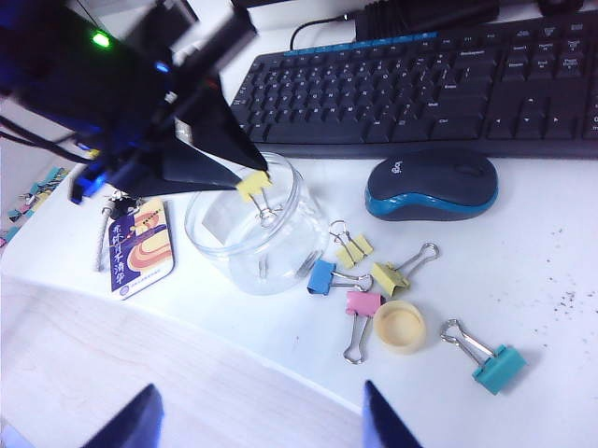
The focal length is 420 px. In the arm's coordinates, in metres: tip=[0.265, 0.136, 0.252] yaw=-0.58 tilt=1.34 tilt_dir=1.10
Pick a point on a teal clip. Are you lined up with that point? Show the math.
Teal clip: pixel (497, 371)
Spot straight below the gripper: below the picture
Offset right in the picture ≈ 0.055 m
Offset up in the picture ≈ 0.067 m
Picture right, in the arm's axes = (cos(yaw), sin(yaw)) = (cos(-0.58), sin(-0.58)) = (0.836, -0.548)
Picture up, in the arm's axes = (-sin(yaw), cos(yaw)) = (0.548, 0.836)
Move = offset right * picture right + offset up * picture up = 0.055 * (0.836, -0.548) + 0.067 * (0.548, 0.836) = (0.083, 0.026) m
Goal = tip + move = (0.265, 0.136) + (0.083, 0.026) = (0.348, 0.162) m
Length of the move = sqrt(0.083^2 + 0.026^2) = 0.087 m
Lined up (within 0.02 m)? 0.087 >= 0.02, so no
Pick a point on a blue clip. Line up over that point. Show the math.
Blue clip: pixel (320, 284)
Spot straight below the gripper: below the picture
Offset right in the picture ≈ -0.049 m
Offset up in the picture ≈ 0.151 m
Picture right, in the arm's axes = (cos(yaw), sin(yaw)) = (cos(-0.58), sin(-0.58)) = (0.836, -0.548)
Picture up, in the arm's axes = (-sin(yaw), cos(yaw)) = (0.548, 0.836)
Move = offset right * picture right + offset up * picture up = -0.049 * (0.836, -0.548) + 0.151 * (0.548, 0.836) = (0.042, 0.153) m
Goal = tip + move = (0.265, 0.136) + (0.042, 0.153) = (0.307, 0.289) m
Length of the move = sqrt(0.042^2 + 0.153^2) = 0.159 m
Already lined up (within 0.02 m)? 0.159 >= 0.02, so no
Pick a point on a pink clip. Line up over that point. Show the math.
Pink clip: pixel (362, 303)
Spot straight below the gripper: below the picture
Offset right in the picture ≈ -0.018 m
Offset up in the picture ≈ 0.126 m
Picture right, in the arm's axes = (cos(yaw), sin(yaw)) = (cos(-0.58), sin(-0.58)) = (0.836, -0.548)
Picture up, in the arm's axes = (-sin(yaw), cos(yaw)) = (0.548, 0.836)
Move = offset right * picture right + offset up * picture up = -0.018 * (0.836, -0.548) + 0.126 * (0.548, 0.836) = (0.054, 0.115) m
Goal = tip + move = (0.265, 0.136) + (0.054, 0.115) = (0.319, 0.251) m
Length of the move = sqrt(0.054^2 + 0.115^2) = 0.127 m
Already lined up (within 0.02 m)? 0.127 >= 0.02, so no
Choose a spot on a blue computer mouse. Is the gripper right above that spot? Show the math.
Blue computer mouse: pixel (428, 184)
Spot straight below the gripper: below the picture
Offset right in the picture ≈ 0.045 m
Offset up in the picture ≈ 0.194 m
Picture right, in the arm's axes = (cos(yaw), sin(yaw)) = (cos(-0.58), sin(-0.58)) = (0.836, -0.548)
Picture up, in the arm's axes = (-sin(yaw), cos(yaw)) = (0.548, 0.836)
Move = offset right * picture right + offset up * picture up = 0.045 * (0.836, -0.548) + 0.194 * (0.548, 0.836) = (0.144, 0.138) m
Goal = tip + move = (0.265, 0.136) + (0.144, 0.138) = (0.409, 0.274) m
Length of the move = sqrt(0.144^2 + 0.138^2) = 0.199 m
Lined up (within 0.02 m)? 0.199 >= 0.02, so no
